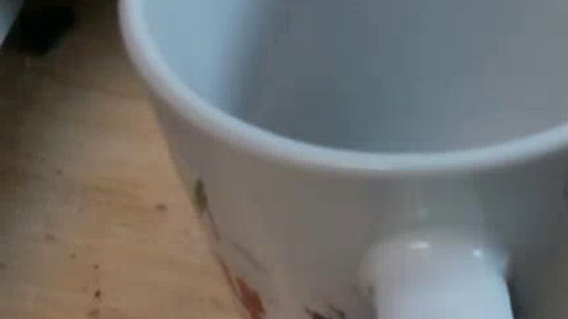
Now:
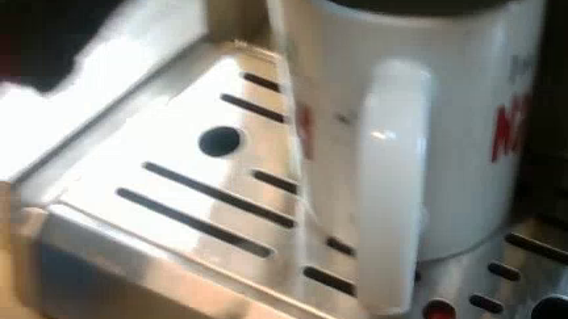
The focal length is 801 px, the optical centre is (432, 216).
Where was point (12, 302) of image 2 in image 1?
out of view
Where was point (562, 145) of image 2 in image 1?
out of view
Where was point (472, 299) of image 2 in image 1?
out of view
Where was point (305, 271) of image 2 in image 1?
out of view
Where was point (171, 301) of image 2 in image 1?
out of view
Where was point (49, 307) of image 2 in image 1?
out of view
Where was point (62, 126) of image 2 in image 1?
out of view
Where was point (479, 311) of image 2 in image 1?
out of view
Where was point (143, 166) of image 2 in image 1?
out of view
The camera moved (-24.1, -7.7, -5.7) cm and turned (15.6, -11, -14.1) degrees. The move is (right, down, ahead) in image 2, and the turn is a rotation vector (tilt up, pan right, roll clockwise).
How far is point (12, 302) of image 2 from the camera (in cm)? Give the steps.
In image 1: out of view, so can't triangulate
Depth by eye ≈ 33.3 cm
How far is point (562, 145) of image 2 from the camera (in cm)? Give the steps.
In image 1: out of view, so can't triangulate
Depth by eye ≈ 32.5 cm
